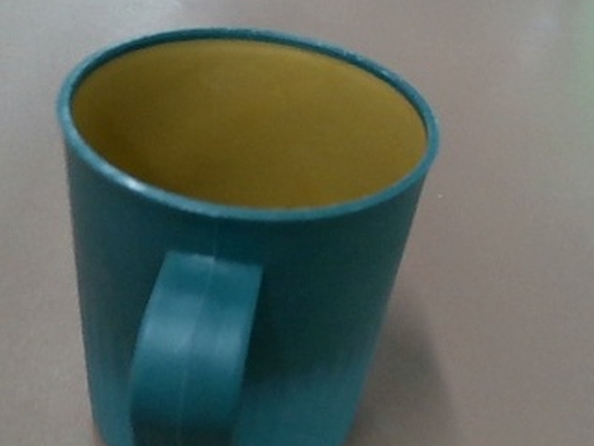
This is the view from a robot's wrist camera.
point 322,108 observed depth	7.5 in
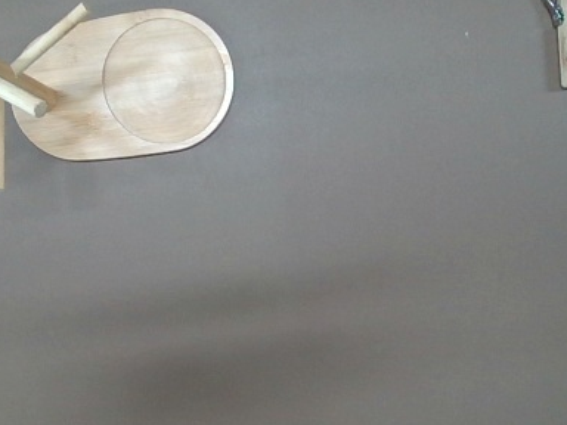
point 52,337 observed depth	22.4 in
